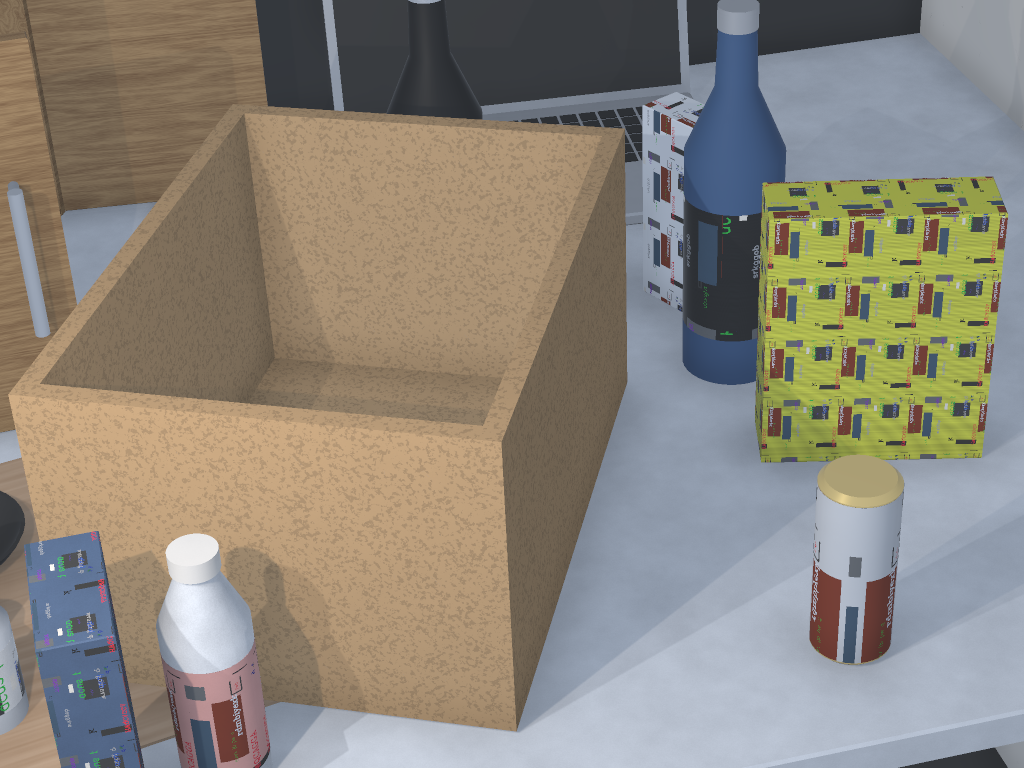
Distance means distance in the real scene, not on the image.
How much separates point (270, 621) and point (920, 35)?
1.161 metres

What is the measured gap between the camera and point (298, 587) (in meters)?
1.215

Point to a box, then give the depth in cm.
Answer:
[877, 317], 140.0 cm

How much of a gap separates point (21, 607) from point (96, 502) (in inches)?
7.41

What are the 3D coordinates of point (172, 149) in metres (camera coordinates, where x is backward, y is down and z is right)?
(-1.824, -0.214, -0.310)

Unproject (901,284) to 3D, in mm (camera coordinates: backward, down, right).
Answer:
(-1385, -69, 271)

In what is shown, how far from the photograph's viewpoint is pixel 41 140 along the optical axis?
4.680 ft

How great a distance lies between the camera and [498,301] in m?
1.533

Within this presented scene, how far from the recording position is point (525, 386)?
117.3 centimetres

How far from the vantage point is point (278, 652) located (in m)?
1.249

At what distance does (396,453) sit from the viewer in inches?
44.93

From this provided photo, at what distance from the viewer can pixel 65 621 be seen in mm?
1068

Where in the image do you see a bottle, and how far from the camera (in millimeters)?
(210, 662), 1144 millimeters

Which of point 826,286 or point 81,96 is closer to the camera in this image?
point 826,286

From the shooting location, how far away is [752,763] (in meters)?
1.213

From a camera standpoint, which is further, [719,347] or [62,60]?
[62,60]

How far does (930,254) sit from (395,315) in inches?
16.75

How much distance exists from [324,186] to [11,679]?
0.459 metres

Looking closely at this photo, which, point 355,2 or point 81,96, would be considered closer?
point 81,96
